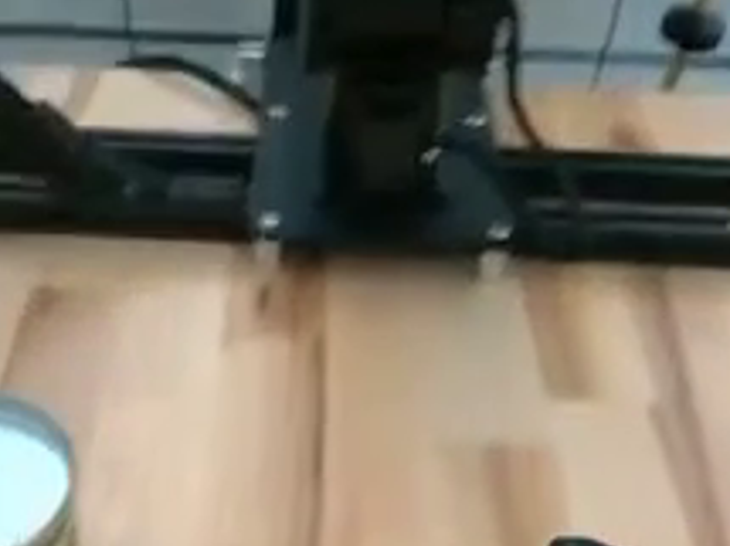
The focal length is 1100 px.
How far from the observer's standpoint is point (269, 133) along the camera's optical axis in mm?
592

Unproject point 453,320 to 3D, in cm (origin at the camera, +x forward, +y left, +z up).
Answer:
(51.8, -3.8, -2.3)

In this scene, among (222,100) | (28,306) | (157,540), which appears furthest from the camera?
(222,100)

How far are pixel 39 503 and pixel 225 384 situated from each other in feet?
0.634

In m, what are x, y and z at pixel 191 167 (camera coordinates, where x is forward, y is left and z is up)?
(0.590, 0.094, 0.056)

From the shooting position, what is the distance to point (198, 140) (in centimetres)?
60.2

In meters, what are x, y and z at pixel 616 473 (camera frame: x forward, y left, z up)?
(0.448, -0.097, -0.080)

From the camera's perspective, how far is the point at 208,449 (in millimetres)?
435

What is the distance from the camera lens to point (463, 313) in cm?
52.4

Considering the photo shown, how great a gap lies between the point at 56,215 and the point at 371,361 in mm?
182

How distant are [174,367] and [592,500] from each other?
18.0 cm

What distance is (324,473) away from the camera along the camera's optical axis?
432 mm

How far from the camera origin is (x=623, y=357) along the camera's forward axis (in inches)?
20.02

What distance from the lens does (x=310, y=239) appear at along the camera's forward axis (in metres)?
0.526

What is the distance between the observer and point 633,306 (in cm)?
54.0

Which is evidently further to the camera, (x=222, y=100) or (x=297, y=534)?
(x=222, y=100)

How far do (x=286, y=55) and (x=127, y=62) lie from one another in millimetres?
109

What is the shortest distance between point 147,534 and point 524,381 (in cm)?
18.1

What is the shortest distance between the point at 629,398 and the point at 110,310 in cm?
23.2

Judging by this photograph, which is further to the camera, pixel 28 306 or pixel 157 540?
pixel 28 306

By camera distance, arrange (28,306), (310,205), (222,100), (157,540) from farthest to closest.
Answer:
1. (222,100)
2. (310,205)
3. (28,306)
4. (157,540)

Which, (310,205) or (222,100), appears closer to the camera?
(310,205)

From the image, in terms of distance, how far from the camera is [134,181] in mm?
550
